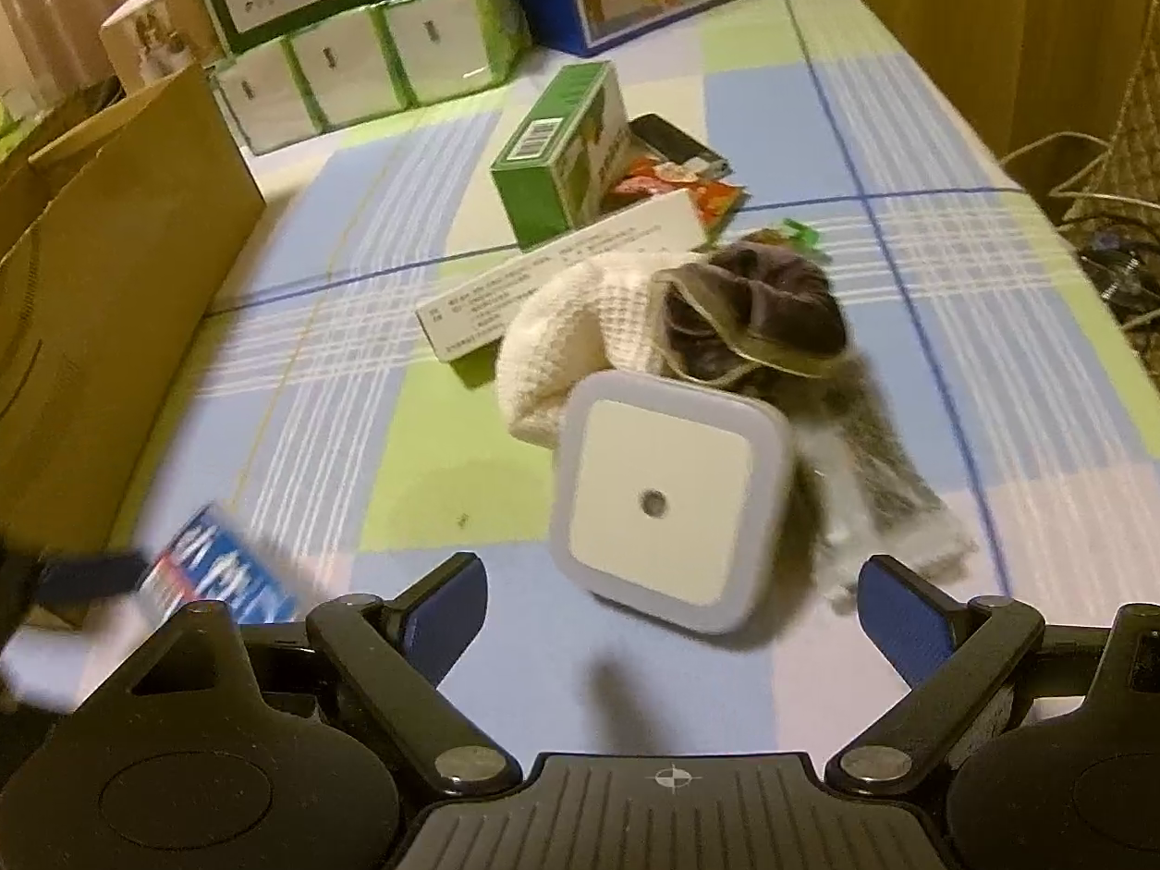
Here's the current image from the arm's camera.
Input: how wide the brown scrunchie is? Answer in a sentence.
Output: The brown scrunchie has a width of 55 mm.
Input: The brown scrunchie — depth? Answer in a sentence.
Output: Measured from the camera, the brown scrunchie is 198 mm away.
